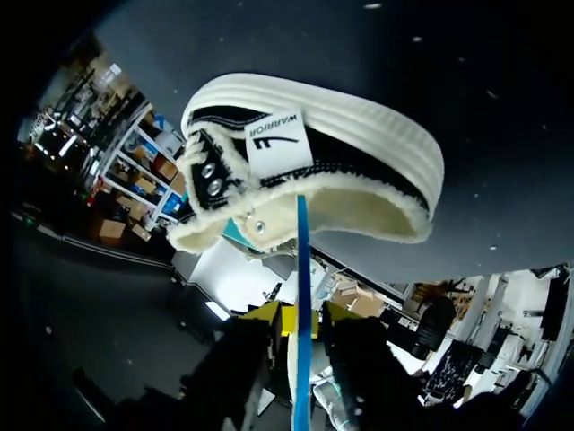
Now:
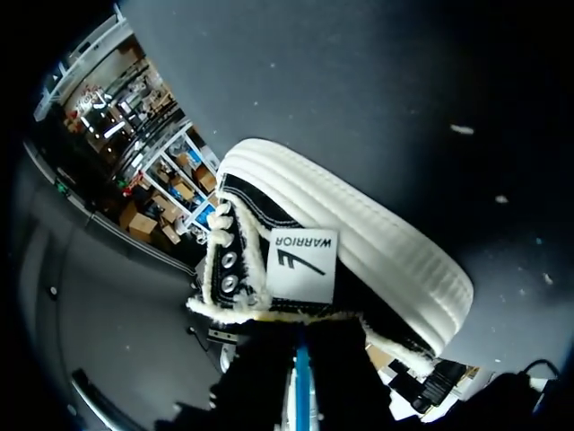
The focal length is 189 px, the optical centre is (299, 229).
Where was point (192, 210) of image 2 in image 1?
[156, 202]
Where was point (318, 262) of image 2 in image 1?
[290, 134]
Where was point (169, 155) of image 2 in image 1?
[125, 153]
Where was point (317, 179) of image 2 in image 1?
[279, 84]
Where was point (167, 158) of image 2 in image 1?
[123, 156]
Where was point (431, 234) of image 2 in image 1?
[384, 99]
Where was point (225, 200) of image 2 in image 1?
[194, 132]
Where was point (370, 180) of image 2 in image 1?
[323, 69]
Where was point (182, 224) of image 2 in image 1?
[149, 219]
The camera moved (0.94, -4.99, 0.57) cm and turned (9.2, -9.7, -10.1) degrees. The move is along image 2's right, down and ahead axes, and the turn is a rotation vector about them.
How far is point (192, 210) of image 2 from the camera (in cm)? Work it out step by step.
In image 1: (156, 202)
Lens distortion: too large to triangulate
Depth: about 271.7 cm
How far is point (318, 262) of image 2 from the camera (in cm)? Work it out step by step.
In image 1: (290, 134)
Lens distortion: too large to triangulate
Depth: about 8.8 cm
